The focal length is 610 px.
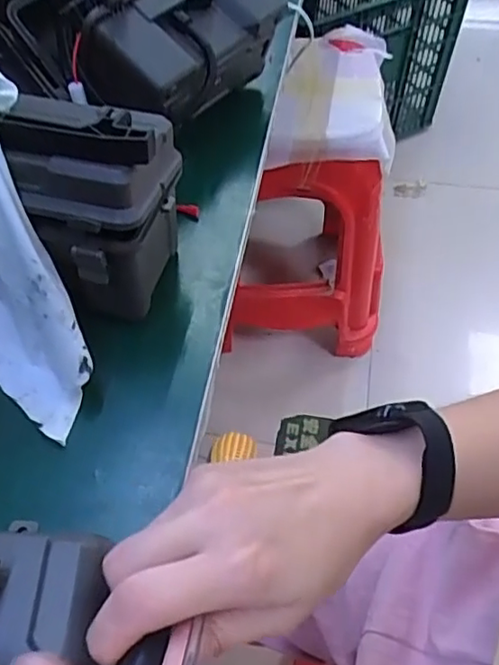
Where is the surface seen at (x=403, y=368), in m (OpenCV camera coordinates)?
(0.399, 0.095, 1.610)

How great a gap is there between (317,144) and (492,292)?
0.94 m

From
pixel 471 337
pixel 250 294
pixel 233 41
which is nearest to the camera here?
pixel 233 41

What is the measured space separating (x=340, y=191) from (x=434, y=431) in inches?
27.36

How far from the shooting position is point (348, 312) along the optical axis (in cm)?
116.2

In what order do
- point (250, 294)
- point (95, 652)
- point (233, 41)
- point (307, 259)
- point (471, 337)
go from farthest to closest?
point (471, 337) → point (307, 259) → point (250, 294) → point (233, 41) → point (95, 652)

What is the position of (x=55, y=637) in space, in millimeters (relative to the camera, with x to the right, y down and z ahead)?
(-74, 116, 225)

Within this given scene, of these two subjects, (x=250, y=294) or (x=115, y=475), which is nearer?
(x=115, y=475)

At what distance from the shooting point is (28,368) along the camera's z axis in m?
0.42

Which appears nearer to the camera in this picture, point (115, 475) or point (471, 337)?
point (115, 475)

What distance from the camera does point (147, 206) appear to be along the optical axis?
378 millimetres

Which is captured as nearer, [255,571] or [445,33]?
[255,571]

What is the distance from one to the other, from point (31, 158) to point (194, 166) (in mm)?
224

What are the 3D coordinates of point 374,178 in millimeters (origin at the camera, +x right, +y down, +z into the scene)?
(185, -229, 932)

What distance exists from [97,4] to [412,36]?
3.545 ft

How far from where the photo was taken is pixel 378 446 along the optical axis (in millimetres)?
300

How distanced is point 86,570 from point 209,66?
412 mm

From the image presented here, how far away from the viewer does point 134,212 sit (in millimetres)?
367

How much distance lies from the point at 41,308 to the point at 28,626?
201 mm

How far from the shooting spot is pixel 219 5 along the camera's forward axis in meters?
0.53

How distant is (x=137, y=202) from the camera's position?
369mm

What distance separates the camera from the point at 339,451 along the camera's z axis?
0.29 metres

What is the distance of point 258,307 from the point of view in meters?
1.14
